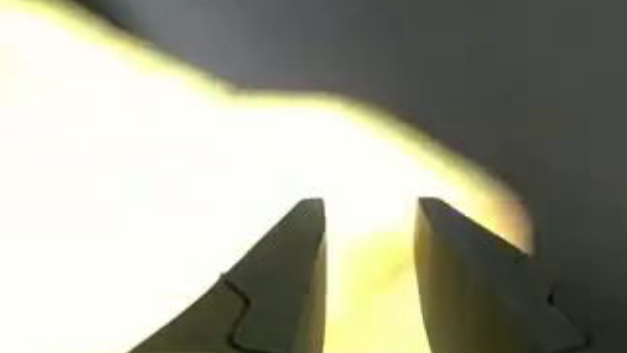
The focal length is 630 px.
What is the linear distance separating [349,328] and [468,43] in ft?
0.249

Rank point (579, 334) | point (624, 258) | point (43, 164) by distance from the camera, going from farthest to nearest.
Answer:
1. point (43, 164)
2. point (624, 258)
3. point (579, 334)

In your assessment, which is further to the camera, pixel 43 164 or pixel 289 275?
pixel 43 164

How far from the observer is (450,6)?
0.160 metres

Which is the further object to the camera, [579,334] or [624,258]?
[624,258]

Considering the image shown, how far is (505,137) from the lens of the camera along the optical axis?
15.3cm

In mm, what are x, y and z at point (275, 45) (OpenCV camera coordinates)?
(-10, -35, 167)

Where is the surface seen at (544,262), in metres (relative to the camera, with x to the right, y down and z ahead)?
(0.053, 0.020, 0.148)

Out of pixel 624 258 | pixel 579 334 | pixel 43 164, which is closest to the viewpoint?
pixel 579 334

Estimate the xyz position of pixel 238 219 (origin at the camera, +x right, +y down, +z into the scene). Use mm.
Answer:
(-18, 10, 156)

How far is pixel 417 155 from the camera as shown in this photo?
15.0cm

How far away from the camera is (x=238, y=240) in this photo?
15.6cm

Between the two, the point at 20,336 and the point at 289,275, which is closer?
the point at 289,275

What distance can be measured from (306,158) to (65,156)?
0.217 ft

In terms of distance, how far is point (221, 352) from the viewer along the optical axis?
0.060 m

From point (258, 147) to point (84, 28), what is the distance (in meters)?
0.064

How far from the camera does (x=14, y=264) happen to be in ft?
0.549

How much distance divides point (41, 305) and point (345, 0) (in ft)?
0.367

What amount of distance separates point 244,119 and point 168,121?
0.020 metres

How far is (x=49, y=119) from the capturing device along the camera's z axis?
17.0 centimetres

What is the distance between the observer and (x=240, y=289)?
0.073 m

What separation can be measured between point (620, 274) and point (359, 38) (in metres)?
0.084

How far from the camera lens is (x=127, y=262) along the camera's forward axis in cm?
16.1
